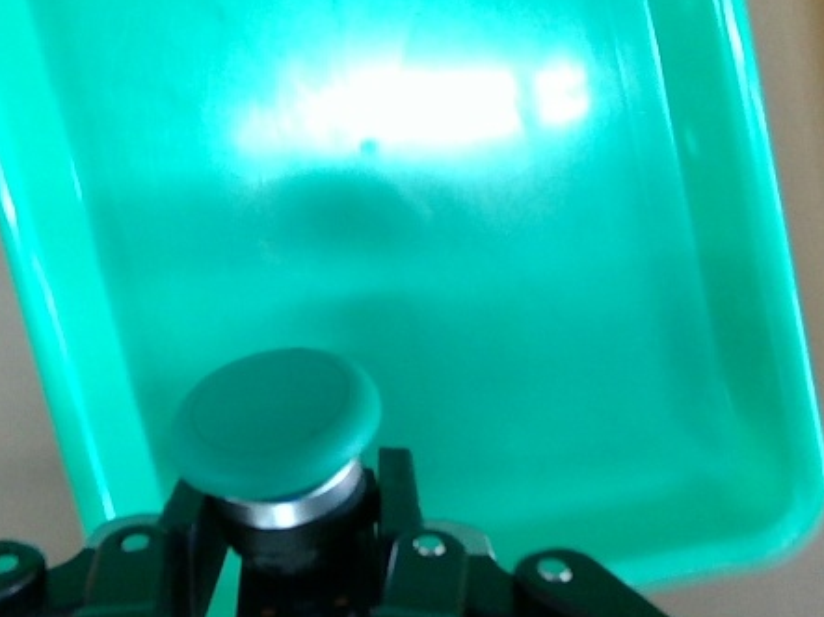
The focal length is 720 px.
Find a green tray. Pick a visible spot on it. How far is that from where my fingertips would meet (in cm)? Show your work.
Where the fingertips would meet: at (306, 491), depth: about 16.4 cm
Green tray: at (363, 69), depth: about 25.2 cm
Forward = object depth - fingertip depth = 25.2 - 16.4 = 8.8 cm
Right of the fingertips: about 1.4 cm
Down from the fingertips: about -11.6 cm
Total distance = sqrt(forward^2 + right^2 + down^2) = sqrt(8.8^2 + 1.4^2 + (-11.6)^2) = 14.6 cm
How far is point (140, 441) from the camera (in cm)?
26.6
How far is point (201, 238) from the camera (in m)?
0.26
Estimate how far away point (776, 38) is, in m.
0.25
